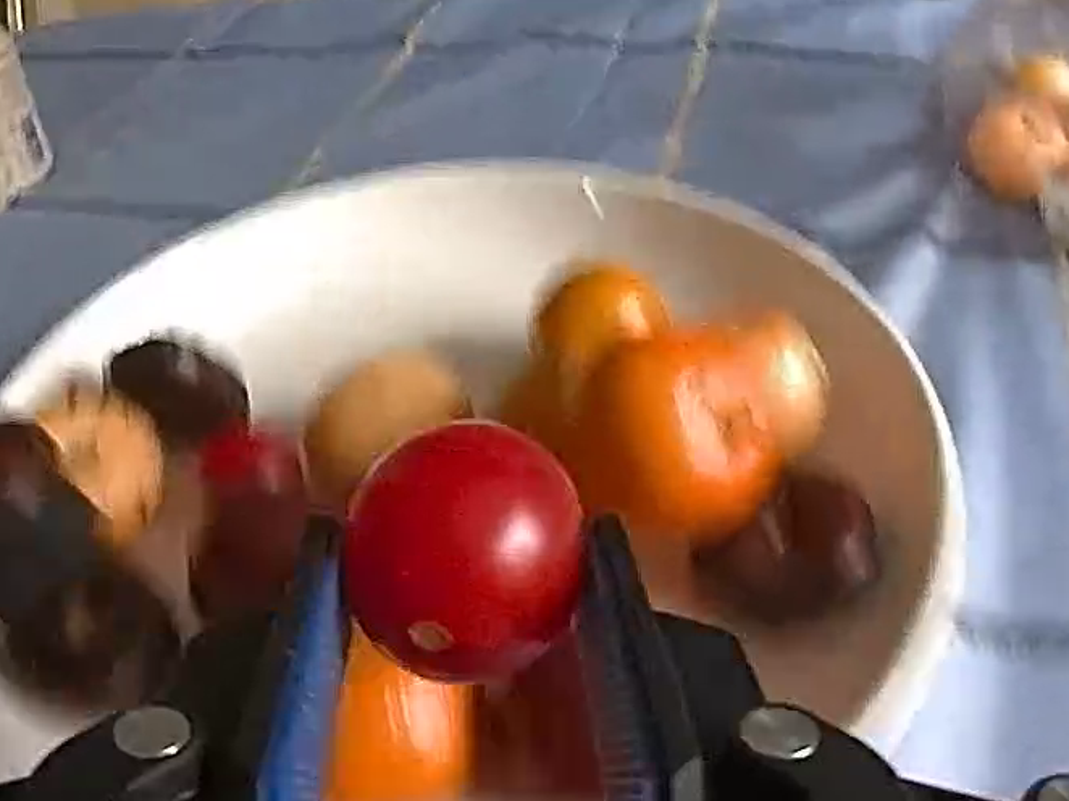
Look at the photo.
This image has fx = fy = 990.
**Sorting objects by depth in ascending order, with depth measured from the camera, which comes first, the red round fruit at [461, 553] or the pale tan round fruit at [389, 399]?**
the red round fruit

**First claim: the red round fruit at [461, 553] is nearer the camera than the pale tan round fruit at [389, 399]. Second claim: the pale tan round fruit at [389, 399] is nearer the camera than the red round fruit at [461, 553]. Which is false, the second claim or the first claim?**
the second claim

